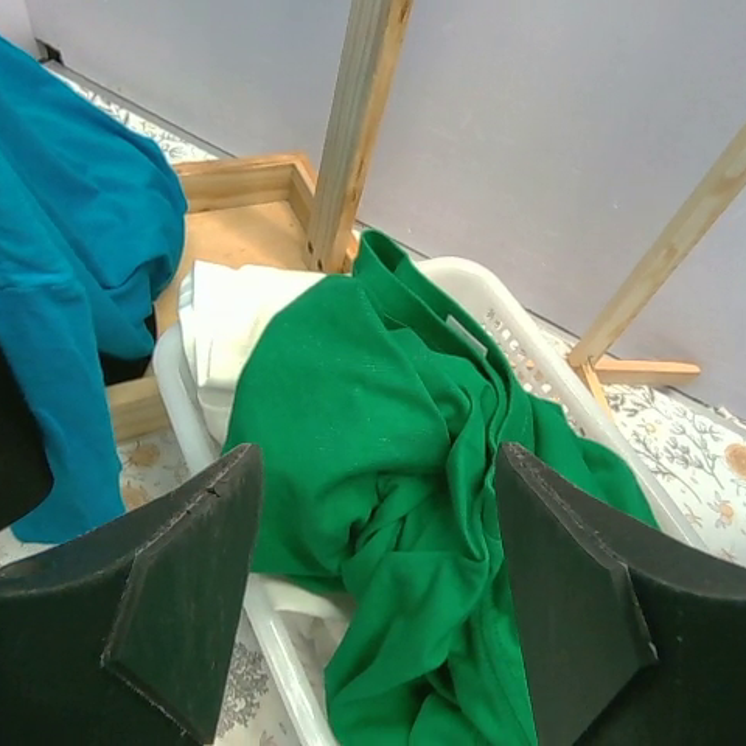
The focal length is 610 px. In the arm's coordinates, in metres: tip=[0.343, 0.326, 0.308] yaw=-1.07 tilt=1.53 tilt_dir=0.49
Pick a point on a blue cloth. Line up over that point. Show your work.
Blue cloth: at (61, 205)
Going straight down, the gripper lands at: (299, 650)
Offset right in the picture ≈ -0.178 m
Offset up in the picture ≈ 0.250 m
Picture right, in the arm's axes = (cos(yaw), sin(yaw)) = (cos(-1.07), sin(-1.07)) = (0.480, -0.877)
Picture up, in the arm's axes = (-sin(yaw), cos(yaw)) = (0.877, 0.480)
Move = offset right * picture right + offset up * picture up = -0.178 * (0.480, -0.877) + 0.250 * (0.877, 0.480) = (0.134, 0.276) m
Target = tip + move = (0.343, 0.326) + (0.134, 0.276) = (0.477, 0.602) m
Length of the move = sqrt(0.134^2 + 0.276^2) = 0.307 m
Lined up to begin with (within 0.02 m)? 0.307 >= 0.02, so no
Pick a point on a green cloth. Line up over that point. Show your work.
Green cloth: at (378, 412)
Going straight down, the gripper lands at: (299, 650)
Offset right in the picture ≈ 0.018 m
Offset up in the picture ≈ 0.074 m
Picture right, in the arm's axes = (cos(yaw), sin(yaw)) = (cos(-1.07), sin(-1.07)) = (0.480, -0.877)
Picture up, in the arm's axes = (-sin(yaw), cos(yaw)) = (0.877, 0.480)
Move = offset right * picture right + offset up * picture up = 0.018 * (0.480, -0.877) + 0.074 * (0.877, 0.480) = (0.074, 0.020) m
Target = tip + move = (0.343, 0.326) + (0.074, 0.020) = (0.417, 0.346) m
Length of the move = sqrt(0.074^2 + 0.020^2) = 0.077 m
Lined up to begin with (within 0.02 m)? 0.077 >= 0.02, so no
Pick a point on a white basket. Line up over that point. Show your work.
White basket: at (544, 373)
Going straight down, the gripper lands at: (299, 650)
Offset right in the picture ≈ 0.159 m
Offset up in the picture ≈ 0.195 m
Picture right, in the arm's axes = (cos(yaw), sin(yaw)) = (cos(-1.07), sin(-1.07)) = (0.480, -0.877)
Picture up, in the arm's axes = (-sin(yaw), cos(yaw)) = (0.877, 0.480)
Move = offset right * picture right + offset up * picture up = 0.159 * (0.480, -0.877) + 0.195 * (0.877, 0.480) = (0.247, -0.046) m
Target = tip + move = (0.343, 0.326) + (0.247, -0.046) = (0.590, 0.280) m
Length of the move = sqrt(0.247^2 + (-0.046)^2) = 0.251 m
Lined up to begin with (within 0.02 m)? 0.251 >= 0.02, so no
